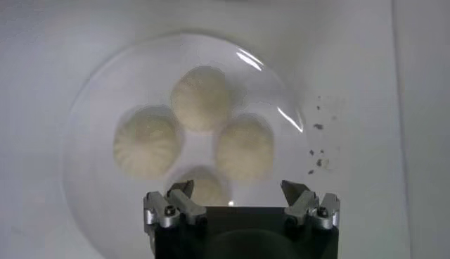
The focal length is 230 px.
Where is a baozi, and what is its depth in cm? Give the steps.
Location: (245, 147)
Edge pixels: (244, 116), (244, 180)
Span in pixels = 180 − 116 = 64 px
Physical span ≈ 8.5 cm
Distance from the camera = focal length × physical span ÷ span in pixels = 230 × 8.5 ÷ 64 = 30.5 cm
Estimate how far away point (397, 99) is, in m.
0.35
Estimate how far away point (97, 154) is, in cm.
28.2
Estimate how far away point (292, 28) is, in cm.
34.0
